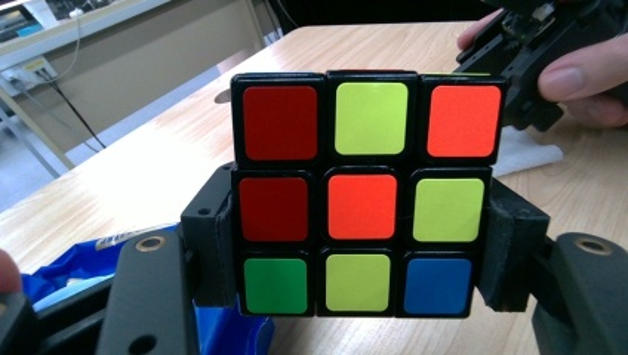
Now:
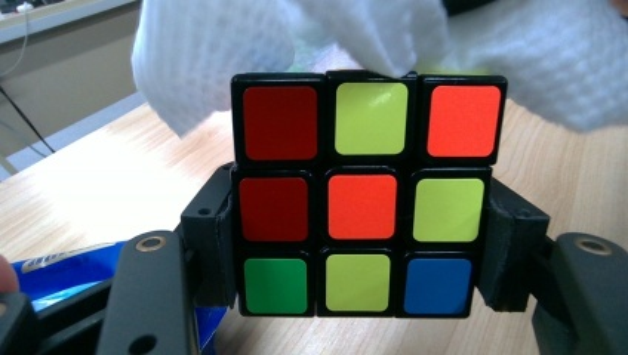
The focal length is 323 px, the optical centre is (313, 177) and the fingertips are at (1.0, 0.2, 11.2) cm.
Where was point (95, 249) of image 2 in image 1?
[154, 229]
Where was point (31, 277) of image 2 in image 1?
[103, 254]
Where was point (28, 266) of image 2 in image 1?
[101, 244]
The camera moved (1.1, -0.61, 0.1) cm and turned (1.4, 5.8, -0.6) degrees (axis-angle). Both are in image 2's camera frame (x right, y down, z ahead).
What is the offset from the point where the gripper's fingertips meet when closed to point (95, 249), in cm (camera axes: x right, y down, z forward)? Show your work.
Same point in image 1: (154, 229)
Lens distortion: small, but the point shifts too little to triangulate reliably
Depth ≈ 18.2 cm
Right of the camera = (x - centre x) * depth / focal length = (95 - 313) * 18.2 / 323 = -12.3 cm
Down from the camera = (y - centre y) * depth / focal length = (249 - 177) * 18.2 / 323 = 4.1 cm
From the fingertips = (right, down, depth) - fingertips = (-12.3, 4.1, 18.2) - (1.0, 0.2, 11.2) = (-13.3, 3.9, 7.0) cm
Between the fingers? no
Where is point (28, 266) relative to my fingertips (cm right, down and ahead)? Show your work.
Same point in image 1: (101, 244)
Lens distortion: small
Without the rotation = (101, 244) rotated by (-1.4, -5.8, 0.6) degrees = (48, 255)
Shift in x = 48 - 28 = 20 px
Pixels from centre = 48 - 313 = -265 px
Depth = (focal length * move right - pixels from centre * move ahead) / shift = (323 * 1.1 - (-265) * 0.1) / 20 = (355.3 - (-26.5)) / 20 = 381.8 / 20 = 19.1 cm
Right of the camera ≈ -17.0 cm
Down from the camera ≈ 5.4 cm
From the fingertips = (right, down, depth) - fingertips = (-17.0, 5.4, 19.1) - (1.0, 0.2, 11.2) = (-18.0, 5.2, 7.9) cm
Between the fingers? no
